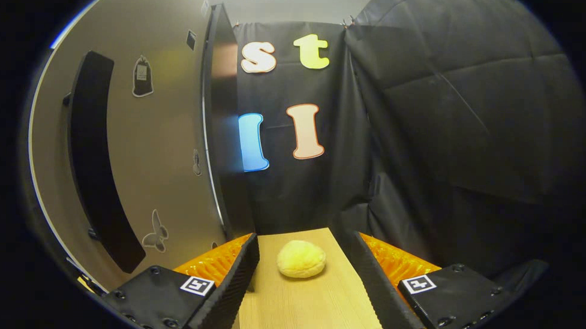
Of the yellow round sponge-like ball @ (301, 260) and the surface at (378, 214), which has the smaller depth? the yellow round sponge-like ball @ (301, 260)
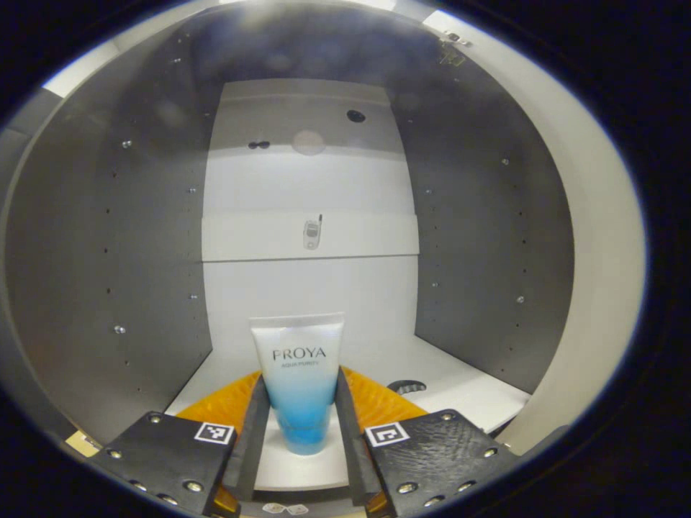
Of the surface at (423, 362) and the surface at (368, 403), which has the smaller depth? the surface at (368, 403)
